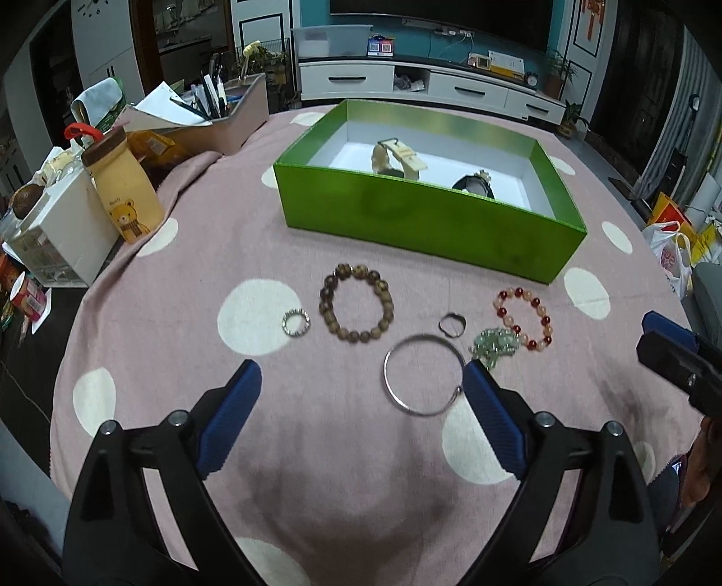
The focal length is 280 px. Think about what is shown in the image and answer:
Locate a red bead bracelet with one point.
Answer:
(524, 318)

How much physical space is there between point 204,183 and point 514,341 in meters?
0.409

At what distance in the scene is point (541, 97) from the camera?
1394 millimetres

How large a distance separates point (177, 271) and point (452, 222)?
10.30 inches

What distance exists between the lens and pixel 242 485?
0.133 meters

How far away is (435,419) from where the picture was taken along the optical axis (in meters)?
0.164

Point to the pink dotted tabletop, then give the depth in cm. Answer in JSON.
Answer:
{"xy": [189, 279], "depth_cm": 22.8}

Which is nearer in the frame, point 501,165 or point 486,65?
point 501,165

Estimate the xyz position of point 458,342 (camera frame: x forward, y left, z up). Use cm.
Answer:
(19.8, -7.4, -4.3)

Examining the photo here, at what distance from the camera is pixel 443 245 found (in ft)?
0.768

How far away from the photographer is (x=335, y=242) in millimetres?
256

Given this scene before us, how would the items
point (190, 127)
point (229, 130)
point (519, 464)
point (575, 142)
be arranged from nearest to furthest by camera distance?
point (519, 464) < point (190, 127) < point (229, 130) < point (575, 142)

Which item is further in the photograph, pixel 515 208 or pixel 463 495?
pixel 515 208

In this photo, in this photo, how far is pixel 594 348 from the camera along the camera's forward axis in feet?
0.618

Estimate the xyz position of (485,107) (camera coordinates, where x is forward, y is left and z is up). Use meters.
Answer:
(1.539, -0.892, 1.281)

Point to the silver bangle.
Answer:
[423,380]

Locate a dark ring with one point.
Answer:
(452, 323)

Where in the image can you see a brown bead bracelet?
(356, 302)

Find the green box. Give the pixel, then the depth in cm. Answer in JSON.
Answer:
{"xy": [420, 211], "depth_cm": 21.2}

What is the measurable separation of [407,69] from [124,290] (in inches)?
77.88

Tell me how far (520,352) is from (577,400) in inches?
2.84

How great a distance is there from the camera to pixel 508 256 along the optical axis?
221 millimetres

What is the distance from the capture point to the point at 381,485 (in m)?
0.139
